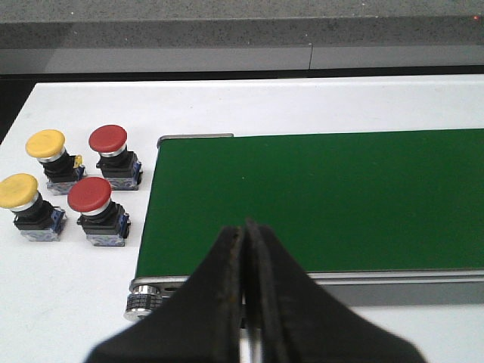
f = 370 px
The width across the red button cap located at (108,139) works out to 37 mm.
